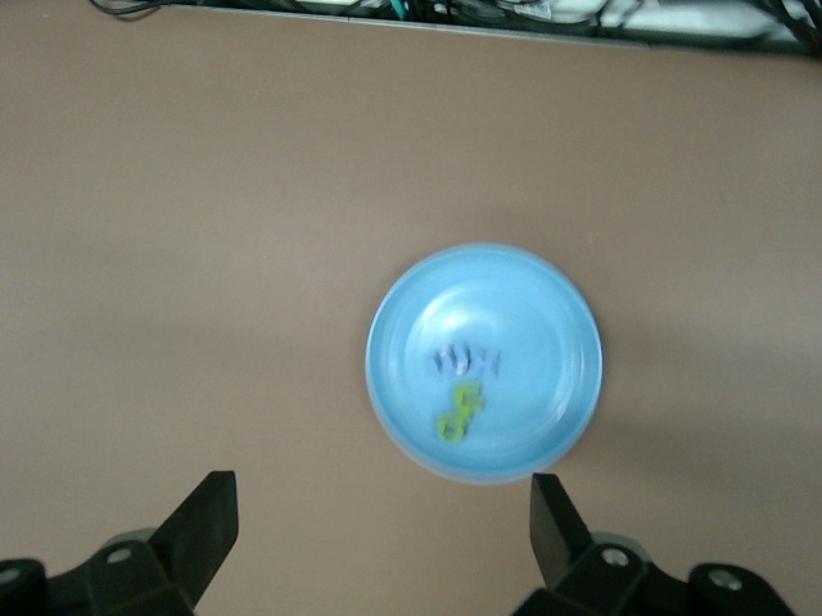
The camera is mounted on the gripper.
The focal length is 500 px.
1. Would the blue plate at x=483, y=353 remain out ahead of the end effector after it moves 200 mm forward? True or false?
true
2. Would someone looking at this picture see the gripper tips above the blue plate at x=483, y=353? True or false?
False.
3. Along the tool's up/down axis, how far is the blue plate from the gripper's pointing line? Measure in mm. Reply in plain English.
To bring the jaws onto the blue plate vertically in the wrist view, the gripper should travel 2 mm up.
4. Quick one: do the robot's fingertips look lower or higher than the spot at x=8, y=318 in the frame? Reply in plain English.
In the frame, the robot's fingertips appear lower than the spot at x=8, y=318.
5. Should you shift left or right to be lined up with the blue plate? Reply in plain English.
In the photo, the blue plate is found to the right of the gripper.
